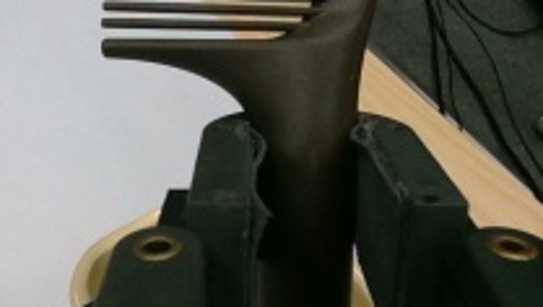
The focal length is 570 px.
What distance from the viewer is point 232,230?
2.93 inches

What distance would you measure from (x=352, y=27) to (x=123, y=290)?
0.188 ft

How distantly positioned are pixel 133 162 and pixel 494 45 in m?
1.371

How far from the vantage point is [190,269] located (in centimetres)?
6.6

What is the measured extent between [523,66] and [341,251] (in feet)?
4.967

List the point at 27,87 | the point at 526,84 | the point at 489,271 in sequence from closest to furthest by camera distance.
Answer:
the point at 489,271
the point at 27,87
the point at 526,84

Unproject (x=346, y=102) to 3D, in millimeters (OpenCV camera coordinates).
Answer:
(13, -9, 97)

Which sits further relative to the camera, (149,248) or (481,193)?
(481,193)

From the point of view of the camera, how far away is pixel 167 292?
6.3cm

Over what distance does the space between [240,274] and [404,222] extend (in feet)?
0.074

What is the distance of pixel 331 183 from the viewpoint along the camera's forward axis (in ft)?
0.316

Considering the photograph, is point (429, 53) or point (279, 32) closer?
point (279, 32)

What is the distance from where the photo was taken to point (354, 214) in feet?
0.322

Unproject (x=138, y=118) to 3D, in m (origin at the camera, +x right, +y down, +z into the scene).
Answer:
(-0.079, -0.021, 0.336)

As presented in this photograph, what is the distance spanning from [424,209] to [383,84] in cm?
35.3

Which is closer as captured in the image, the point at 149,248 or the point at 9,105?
the point at 149,248

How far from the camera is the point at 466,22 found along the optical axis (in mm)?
1514

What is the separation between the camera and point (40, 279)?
0.272m

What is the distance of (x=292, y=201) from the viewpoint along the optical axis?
0.096 m

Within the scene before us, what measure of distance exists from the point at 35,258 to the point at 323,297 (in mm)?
220

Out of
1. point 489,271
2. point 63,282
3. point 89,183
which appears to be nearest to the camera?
point 489,271

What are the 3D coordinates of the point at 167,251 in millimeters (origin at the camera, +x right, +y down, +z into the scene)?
(-13, 12, 72)

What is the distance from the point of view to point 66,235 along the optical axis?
0.939 feet
